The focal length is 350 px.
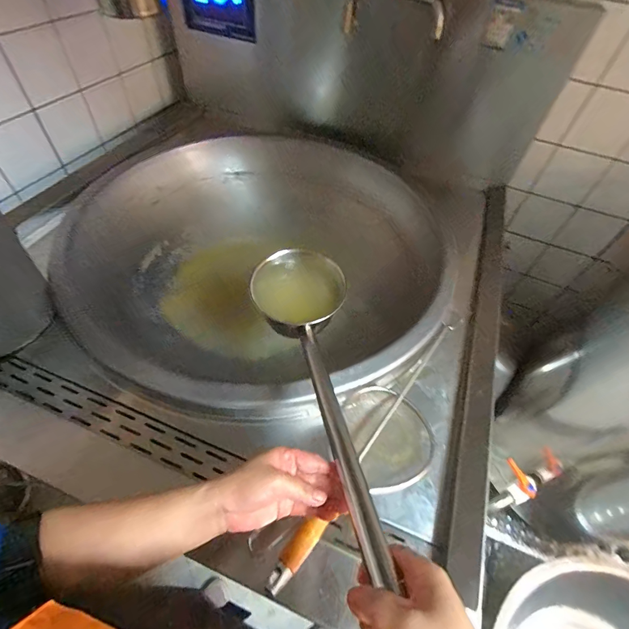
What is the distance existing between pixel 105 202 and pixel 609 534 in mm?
1588

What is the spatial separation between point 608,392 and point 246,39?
144.9 centimetres

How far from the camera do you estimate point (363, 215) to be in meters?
1.08

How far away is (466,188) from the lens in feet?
3.34

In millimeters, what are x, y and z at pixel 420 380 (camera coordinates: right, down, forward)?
(195, 122, 638)

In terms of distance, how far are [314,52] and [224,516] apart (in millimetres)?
1473

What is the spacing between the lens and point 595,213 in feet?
3.44

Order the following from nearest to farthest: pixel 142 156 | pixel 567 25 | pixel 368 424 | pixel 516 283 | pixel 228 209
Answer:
pixel 368 424
pixel 567 25
pixel 142 156
pixel 228 209
pixel 516 283

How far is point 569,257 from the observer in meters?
1.15

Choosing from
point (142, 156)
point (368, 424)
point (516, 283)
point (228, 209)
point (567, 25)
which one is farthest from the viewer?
point (516, 283)

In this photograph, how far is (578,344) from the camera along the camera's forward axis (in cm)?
90.3

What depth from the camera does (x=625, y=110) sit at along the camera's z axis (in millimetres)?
853

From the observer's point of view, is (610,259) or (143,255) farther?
(610,259)

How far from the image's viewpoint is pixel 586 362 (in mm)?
883

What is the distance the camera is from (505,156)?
985mm

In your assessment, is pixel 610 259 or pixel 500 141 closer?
pixel 500 141

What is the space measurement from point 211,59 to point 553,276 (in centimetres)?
137.9

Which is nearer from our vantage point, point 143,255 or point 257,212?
point 143,255

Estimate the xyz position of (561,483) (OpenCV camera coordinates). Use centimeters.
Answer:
(72.0, 49.4, 100.9)

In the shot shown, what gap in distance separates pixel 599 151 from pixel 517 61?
1.131 ft

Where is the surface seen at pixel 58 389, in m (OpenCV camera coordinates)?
(-0.436, 0.127, 0.589)

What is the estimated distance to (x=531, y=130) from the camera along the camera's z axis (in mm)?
908

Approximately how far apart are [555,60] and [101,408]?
1197 millimetres
